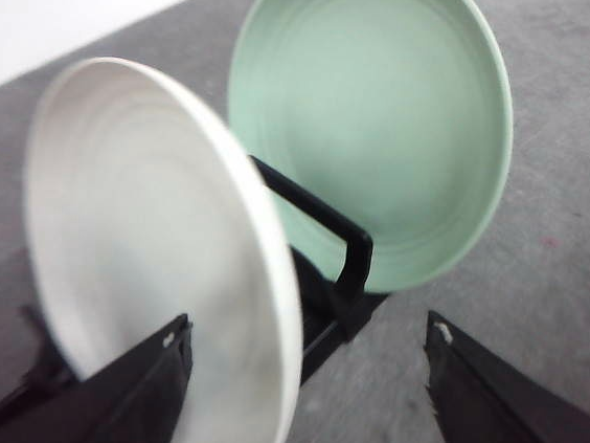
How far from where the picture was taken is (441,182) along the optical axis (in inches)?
10.68

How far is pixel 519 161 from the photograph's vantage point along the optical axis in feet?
1.311

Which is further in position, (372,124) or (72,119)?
(372,124)

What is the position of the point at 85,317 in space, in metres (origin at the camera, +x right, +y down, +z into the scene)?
(-0.123, 0.056, 0.285)

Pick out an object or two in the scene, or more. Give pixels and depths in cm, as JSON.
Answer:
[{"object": "white plate", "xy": [150, 246], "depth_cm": 25.0}]

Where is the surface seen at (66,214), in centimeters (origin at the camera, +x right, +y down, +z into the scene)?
(-13.3, -0.4, 28.2)

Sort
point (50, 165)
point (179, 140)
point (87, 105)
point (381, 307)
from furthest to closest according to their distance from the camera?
point (381, 307) → point (50, 165) → point (87, 105) → point (179, 140)

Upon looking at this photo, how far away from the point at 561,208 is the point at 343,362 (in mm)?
211

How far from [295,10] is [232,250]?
0.175 meters

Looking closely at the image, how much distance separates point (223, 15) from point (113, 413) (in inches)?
23.57

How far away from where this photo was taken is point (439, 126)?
10.49 inches

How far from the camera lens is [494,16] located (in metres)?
0.554

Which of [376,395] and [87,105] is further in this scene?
[376,395]

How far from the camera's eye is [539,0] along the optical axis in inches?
22.49

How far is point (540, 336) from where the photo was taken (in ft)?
0.985

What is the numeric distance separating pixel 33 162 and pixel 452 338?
254 mm

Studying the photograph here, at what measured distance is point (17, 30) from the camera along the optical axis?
0.508 metres

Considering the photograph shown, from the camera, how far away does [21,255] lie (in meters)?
0.368
